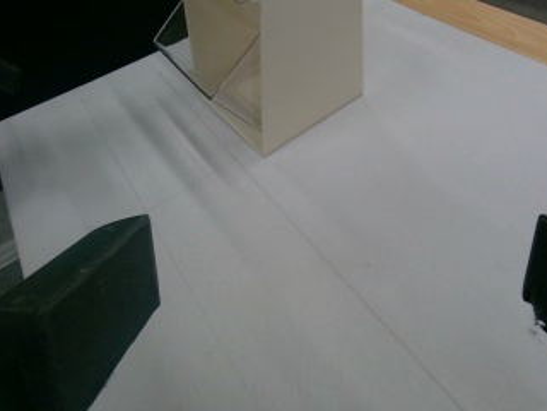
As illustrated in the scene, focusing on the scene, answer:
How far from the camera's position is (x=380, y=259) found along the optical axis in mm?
261

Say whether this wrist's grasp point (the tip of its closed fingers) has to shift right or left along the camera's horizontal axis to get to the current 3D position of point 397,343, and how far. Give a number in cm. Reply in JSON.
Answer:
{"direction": "right", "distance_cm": 5.9}

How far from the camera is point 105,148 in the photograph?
0.397 meters

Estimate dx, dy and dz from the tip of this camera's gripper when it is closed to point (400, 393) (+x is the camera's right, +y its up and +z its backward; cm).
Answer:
(5.5, -10.2, -9.7)

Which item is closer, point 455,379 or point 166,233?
point 455,379

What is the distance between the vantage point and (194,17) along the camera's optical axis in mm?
364

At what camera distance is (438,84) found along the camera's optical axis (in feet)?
1.177

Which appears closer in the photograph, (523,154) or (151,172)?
(523,154)

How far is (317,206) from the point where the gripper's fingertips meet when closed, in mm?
189

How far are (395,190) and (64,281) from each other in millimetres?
267

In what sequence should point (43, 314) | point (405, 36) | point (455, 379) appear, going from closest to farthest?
point (43, 314)
point (455, 379)
point (405, 36)

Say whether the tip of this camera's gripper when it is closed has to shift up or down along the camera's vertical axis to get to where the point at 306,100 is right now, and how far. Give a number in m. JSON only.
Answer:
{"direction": "up", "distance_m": 0.100}

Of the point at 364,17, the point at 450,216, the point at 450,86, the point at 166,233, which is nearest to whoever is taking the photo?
the point at 450,216

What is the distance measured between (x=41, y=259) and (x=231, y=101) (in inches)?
8.08

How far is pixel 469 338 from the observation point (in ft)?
0.712

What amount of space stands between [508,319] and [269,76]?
239 mm

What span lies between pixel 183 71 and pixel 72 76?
966mm

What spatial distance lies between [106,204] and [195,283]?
12.9cm

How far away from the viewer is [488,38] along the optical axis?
41.9 cm

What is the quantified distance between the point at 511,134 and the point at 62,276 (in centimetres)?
34.8

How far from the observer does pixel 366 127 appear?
34.2 cm

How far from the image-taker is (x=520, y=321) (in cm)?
21.6

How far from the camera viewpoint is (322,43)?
302 mm

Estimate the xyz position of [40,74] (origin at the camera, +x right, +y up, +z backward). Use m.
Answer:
(-0.628, 0.355, -1.058)

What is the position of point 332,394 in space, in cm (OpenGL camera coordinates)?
(3.5, -11.2, -21.7)

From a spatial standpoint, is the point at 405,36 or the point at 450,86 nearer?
the point at 450,86

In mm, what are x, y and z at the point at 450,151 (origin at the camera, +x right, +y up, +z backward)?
(152, 46, -307)
